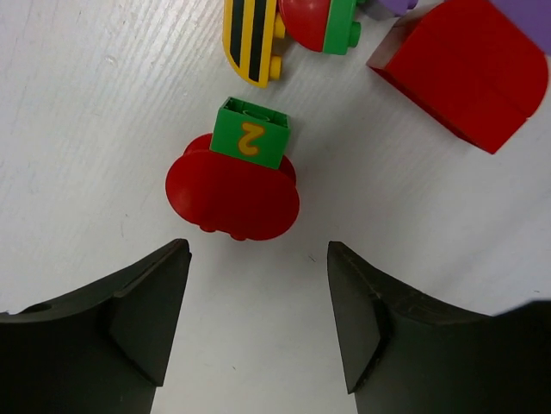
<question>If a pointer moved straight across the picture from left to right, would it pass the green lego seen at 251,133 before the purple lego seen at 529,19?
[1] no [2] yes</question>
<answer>2</answer>
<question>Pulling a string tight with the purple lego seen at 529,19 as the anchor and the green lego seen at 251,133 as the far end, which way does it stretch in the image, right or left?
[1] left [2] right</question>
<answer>1</answer>
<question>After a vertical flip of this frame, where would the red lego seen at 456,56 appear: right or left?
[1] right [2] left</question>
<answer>1</answer>
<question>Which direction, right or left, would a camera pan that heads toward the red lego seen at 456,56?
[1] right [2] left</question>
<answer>1</answer>
